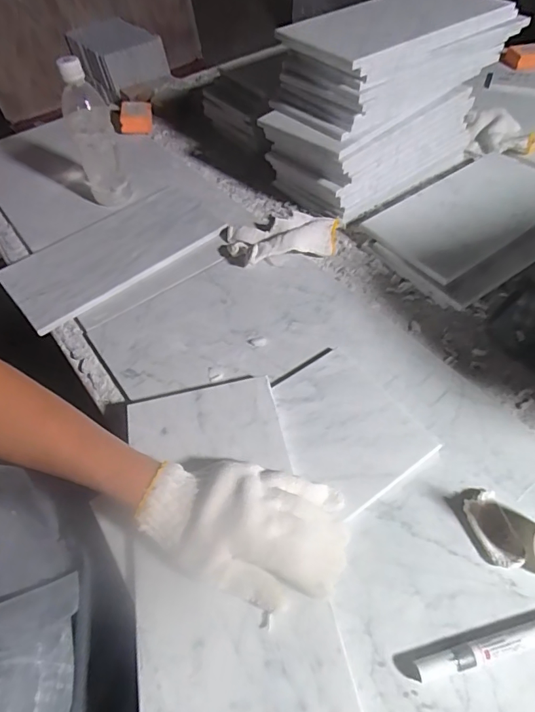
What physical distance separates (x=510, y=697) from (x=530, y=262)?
49.5 cm

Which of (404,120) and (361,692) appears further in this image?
(404,120)

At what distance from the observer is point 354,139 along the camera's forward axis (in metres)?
0.601

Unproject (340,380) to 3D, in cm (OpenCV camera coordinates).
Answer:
(8.0, 2.7, 49.3)

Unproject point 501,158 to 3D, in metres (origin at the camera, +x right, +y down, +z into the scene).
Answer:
(0.389, -0.329, 0.745)

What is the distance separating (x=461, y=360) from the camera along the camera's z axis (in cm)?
52.2

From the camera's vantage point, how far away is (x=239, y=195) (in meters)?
0.752

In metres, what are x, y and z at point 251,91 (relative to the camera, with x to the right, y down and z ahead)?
(-0.028, -0.474, 0.786)

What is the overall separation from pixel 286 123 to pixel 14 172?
0.553 metres

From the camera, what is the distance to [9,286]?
61.1 centimetres

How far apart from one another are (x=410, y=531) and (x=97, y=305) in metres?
0.457

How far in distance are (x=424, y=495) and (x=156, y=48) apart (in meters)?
2.481

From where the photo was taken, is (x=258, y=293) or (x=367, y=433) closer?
(x=367, y=433)

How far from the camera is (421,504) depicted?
0.419 m

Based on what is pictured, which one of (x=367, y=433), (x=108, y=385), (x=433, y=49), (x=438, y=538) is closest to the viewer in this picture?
(x=438, y=538)

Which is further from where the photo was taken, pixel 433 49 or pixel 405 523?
pixel 433 49

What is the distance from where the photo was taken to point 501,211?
2.134 feet

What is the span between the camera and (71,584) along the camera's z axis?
39.9 cm

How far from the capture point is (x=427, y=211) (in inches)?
25.80

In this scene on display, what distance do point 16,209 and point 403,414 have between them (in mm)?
719

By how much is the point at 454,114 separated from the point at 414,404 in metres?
0.522

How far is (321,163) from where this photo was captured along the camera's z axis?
2.041ft

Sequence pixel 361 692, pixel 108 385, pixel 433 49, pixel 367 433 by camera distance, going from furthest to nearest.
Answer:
1. pixel 433 49
2. pixel 108 385
3. pixel 367 433
4. pixel 361 692
